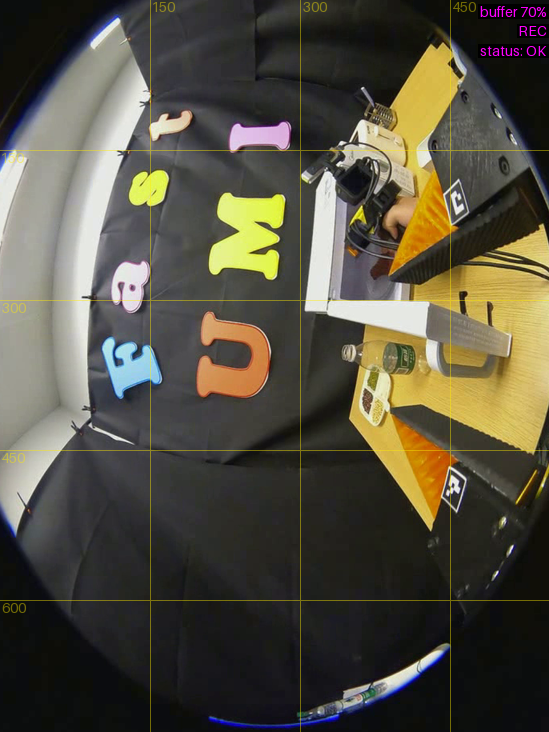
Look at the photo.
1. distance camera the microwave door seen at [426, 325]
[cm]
16.5 centimeters
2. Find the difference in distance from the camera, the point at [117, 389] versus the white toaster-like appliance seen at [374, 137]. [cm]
52.5 centimeters
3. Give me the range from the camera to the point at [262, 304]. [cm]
88.9 centimeters
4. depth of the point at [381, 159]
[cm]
38.4 centimeters
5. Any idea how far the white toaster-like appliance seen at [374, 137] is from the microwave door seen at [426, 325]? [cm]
61.2 centimeters
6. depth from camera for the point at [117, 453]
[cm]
79.4 centimeters
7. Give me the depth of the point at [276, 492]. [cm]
80.8 centimeters
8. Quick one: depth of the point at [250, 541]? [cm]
65.2 centimeters
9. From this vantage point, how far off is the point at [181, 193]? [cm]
82.3 centimeters
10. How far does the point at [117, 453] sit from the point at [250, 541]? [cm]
66.0 centimeters
